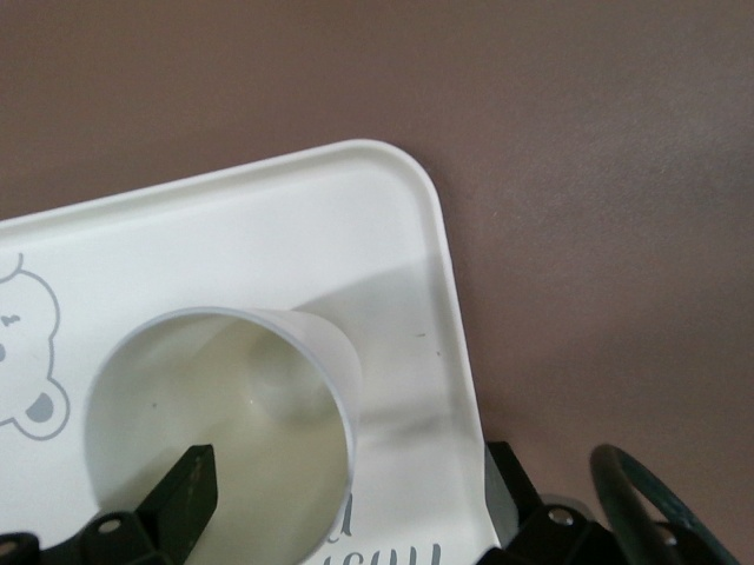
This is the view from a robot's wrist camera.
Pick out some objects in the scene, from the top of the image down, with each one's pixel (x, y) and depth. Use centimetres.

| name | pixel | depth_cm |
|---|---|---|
| white tray | [350, 234] | 19.7 |
| white plastic cup | [275, 394] | 20.1 |

